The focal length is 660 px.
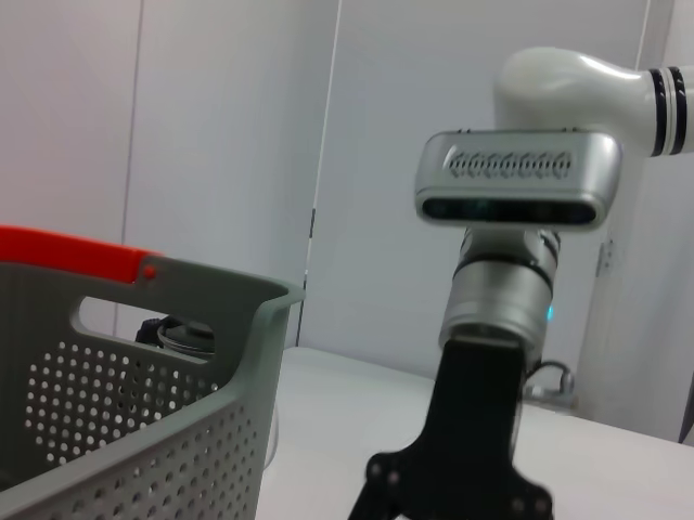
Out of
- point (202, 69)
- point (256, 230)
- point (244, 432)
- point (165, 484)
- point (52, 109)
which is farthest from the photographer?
point (256, 230)

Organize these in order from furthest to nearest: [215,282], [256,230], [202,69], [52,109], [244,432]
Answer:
1. [256,230]
2. [202,69]
3. [52,109]
4. [215,282]
5. [244,432]

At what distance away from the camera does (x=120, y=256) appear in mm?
438

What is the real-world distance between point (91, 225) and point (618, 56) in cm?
64.3

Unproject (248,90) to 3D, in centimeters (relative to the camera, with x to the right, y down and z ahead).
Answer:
(-10.2, -19.6, 74.9)

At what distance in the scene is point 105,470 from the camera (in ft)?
0.719

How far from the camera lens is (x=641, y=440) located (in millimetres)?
775

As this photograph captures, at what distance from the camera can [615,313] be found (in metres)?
0.872

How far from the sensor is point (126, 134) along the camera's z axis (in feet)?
1.910

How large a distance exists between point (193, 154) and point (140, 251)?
0.262m

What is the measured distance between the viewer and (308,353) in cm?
93.8

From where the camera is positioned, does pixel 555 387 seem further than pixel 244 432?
Yes

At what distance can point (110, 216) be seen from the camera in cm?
58.0

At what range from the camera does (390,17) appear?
2.943ft

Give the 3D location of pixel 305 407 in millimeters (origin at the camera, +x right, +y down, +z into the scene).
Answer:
(-37, 158, 722)

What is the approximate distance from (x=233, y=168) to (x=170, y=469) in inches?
20.47

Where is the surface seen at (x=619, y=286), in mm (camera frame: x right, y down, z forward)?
(365, 30, 868)

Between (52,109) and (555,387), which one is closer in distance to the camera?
(52,109)

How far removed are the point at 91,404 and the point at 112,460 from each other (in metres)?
0.250

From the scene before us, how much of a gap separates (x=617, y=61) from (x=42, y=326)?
0.712 metres

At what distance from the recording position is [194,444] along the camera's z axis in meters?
0.283

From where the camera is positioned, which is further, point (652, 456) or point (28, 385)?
point (652, 456)

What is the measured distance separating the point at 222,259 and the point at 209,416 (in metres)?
0.490
